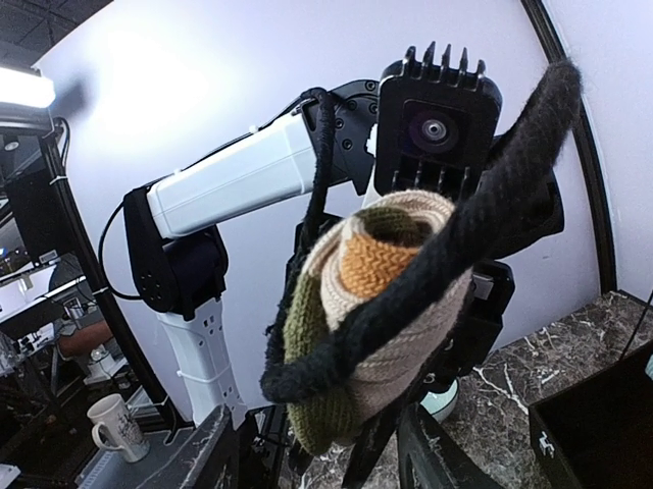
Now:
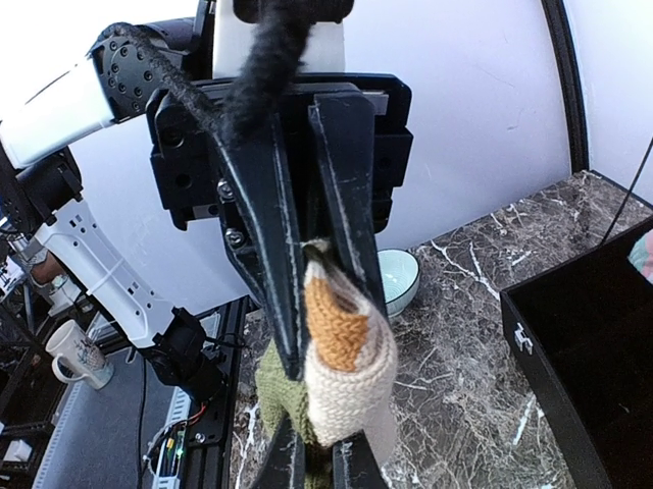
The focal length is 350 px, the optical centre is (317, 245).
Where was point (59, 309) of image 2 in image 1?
[96, 380]
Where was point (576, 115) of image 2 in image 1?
[605, 240]
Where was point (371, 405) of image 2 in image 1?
moved
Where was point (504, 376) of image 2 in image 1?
[529, 479]
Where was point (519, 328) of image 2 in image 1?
[543, 436]
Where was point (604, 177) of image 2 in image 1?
[630, 296]
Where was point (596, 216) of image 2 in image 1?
[620, 334]
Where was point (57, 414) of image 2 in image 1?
[82, 475]
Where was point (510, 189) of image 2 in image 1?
[543, 314]
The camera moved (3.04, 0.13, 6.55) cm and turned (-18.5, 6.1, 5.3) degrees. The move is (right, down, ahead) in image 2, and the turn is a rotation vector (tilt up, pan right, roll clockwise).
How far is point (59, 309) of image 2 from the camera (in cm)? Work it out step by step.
Same point in image 1: (96, 380)
Lens distortion: too large to triangulate
Estimated depth: about 102.6 cm
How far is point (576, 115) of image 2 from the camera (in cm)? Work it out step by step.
Same point in image 1: (605, 240)
Lens distortion: too large to triangulate
Estimated depth: about 49.5 cm
